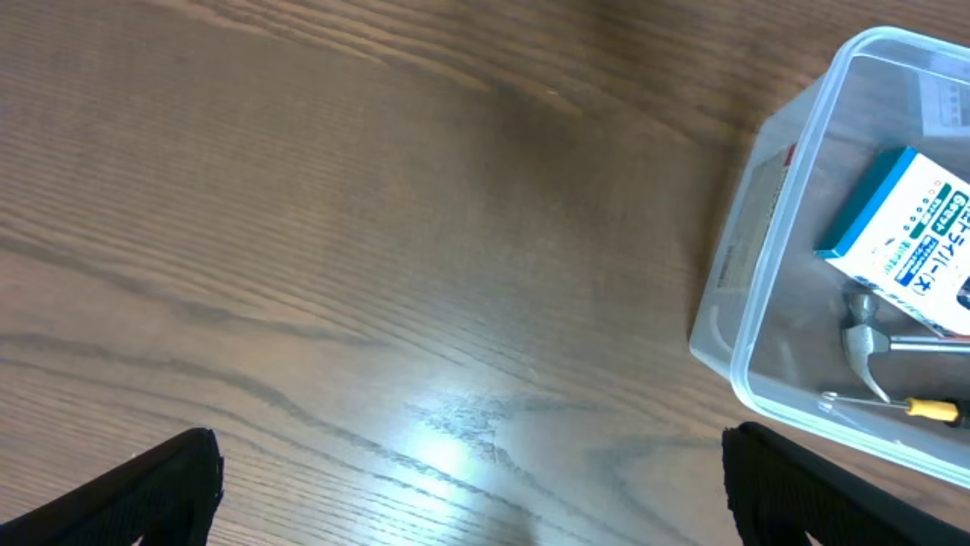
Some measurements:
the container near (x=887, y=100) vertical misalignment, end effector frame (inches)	1.5 up
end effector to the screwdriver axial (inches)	6.5
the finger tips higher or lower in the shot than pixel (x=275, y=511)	higher
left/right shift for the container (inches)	8.8 to the right
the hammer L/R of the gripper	right
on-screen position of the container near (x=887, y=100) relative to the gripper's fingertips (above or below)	above
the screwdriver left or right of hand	right
